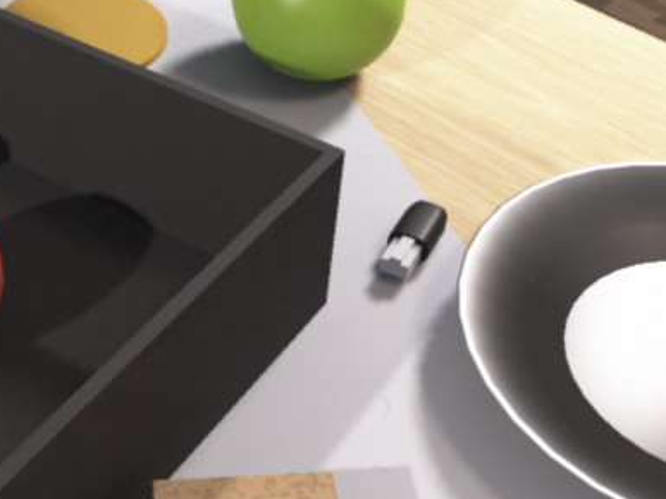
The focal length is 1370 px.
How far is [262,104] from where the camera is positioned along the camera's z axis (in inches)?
25.16

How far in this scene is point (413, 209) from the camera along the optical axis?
0.569 metres

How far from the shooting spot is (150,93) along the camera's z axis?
0.518 metres

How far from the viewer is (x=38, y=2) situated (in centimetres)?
68.2

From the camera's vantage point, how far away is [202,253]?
0.550 meters

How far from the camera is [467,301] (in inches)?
20.25

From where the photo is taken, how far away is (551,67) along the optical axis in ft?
2.252
